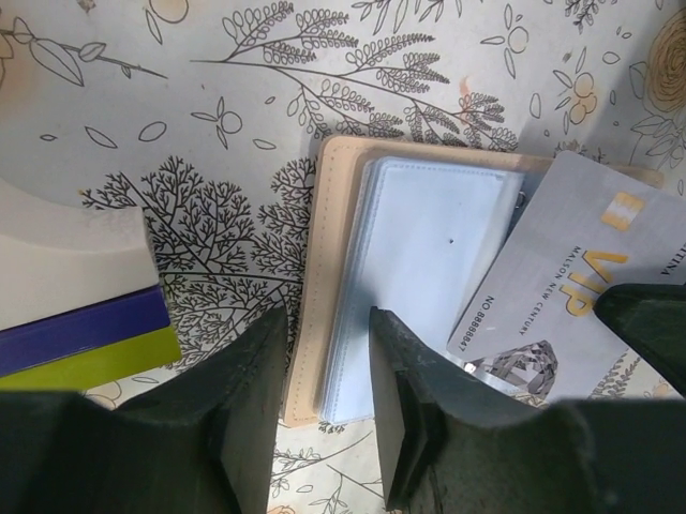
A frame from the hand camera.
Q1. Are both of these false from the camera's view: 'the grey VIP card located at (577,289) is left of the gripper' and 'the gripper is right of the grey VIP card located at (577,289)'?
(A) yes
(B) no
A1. A

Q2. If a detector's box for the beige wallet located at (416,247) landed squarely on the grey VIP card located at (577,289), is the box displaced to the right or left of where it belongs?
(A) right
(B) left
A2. A

